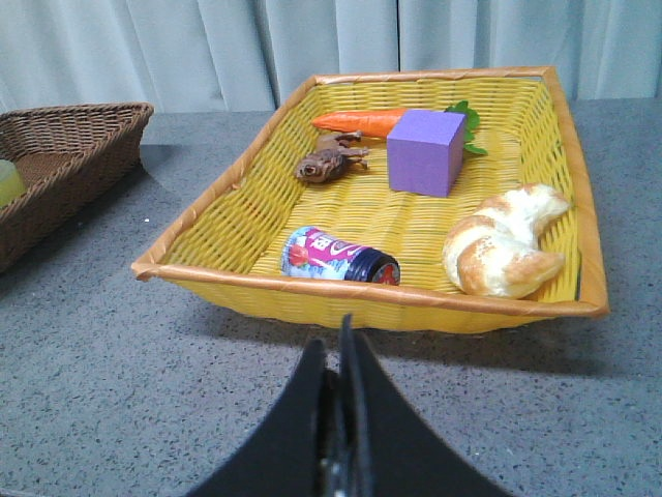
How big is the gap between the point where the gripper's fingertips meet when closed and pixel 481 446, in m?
0.20

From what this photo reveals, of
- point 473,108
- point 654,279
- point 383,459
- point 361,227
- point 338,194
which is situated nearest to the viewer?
point 383,459

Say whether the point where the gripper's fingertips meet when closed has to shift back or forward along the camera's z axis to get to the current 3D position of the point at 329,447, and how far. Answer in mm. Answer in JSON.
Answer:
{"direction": "back", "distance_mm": 31}

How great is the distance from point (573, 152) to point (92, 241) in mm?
446

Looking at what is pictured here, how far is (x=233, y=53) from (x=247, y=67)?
0.03 m

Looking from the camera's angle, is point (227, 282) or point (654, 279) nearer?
point (227, 282)

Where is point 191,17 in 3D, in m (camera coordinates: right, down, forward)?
(-0.198, -0.319, 0.747)

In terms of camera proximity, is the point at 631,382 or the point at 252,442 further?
the point at 631,382

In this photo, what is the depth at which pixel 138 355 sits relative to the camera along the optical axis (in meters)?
0.37

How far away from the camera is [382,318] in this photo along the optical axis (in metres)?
0.33

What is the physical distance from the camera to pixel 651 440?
27.0 centimetres

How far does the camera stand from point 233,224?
0.44 m

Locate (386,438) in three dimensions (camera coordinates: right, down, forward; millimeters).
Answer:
(8, 29, 74)

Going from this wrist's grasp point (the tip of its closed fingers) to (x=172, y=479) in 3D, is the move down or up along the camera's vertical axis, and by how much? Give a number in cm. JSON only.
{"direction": "down", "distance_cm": 10.1}

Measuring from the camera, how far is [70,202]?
21.08 inches

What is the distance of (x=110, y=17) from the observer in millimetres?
788

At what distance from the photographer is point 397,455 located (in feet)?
0.23

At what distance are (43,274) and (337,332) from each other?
0.946 ft

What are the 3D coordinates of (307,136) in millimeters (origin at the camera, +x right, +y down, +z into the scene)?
(-23, -113, 574)

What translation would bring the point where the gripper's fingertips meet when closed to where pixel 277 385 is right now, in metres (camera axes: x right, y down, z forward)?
(-0.035, 0.064, 0.212)

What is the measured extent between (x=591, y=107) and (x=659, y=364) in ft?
1.51

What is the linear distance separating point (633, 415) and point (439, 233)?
0.20 m

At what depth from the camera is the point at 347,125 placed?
0.57 m

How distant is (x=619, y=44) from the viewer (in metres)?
0.65

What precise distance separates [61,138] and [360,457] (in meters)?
0.74

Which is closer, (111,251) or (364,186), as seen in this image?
(111,251)

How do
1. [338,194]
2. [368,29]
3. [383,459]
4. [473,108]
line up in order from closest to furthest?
[383,459]
[338,194]
[473,108]
[368,29]
